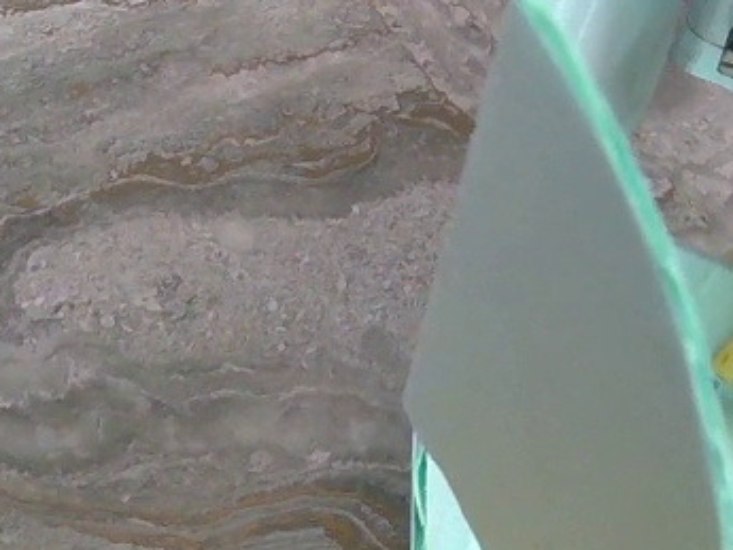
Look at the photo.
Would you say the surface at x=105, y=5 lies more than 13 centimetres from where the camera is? yes
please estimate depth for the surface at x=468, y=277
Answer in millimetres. Maybe 64 millimetres.
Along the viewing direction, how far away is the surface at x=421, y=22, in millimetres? Around 335 millimetres.
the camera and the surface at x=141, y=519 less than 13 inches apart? yes
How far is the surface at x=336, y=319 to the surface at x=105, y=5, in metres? Roughly 0.147 metres in a straight line.
